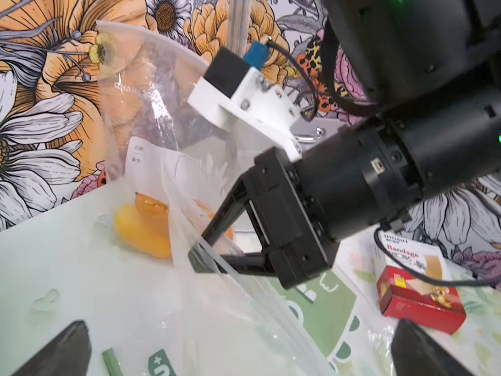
quick check: the yellow mango at 143,231 left or right of the tool tip
Reply in plain English. The lateral correction needed for the yellow mango at 143,231 is to the left.
Shift the hand to face the bag at 243,374: how much over and up or down? Reply in plain English. For a straight-on approach to the bag at 243,374, shift the end effector 2 millimeters to the left and 302 millimeters down.
What forward distance along the gripper's pointing direction separates the fingertips from the bag at 243,374? Reply in plain English. The bag at 243,374 lies ahead of the gripper tips, along the gripper axis, by 169 millimeters.
What distance separates the yellow mango at 143,231 from the camera? Reply in plain English. The camera's distance to the yellow mango at 143,231 comes out to 490 millimeters.
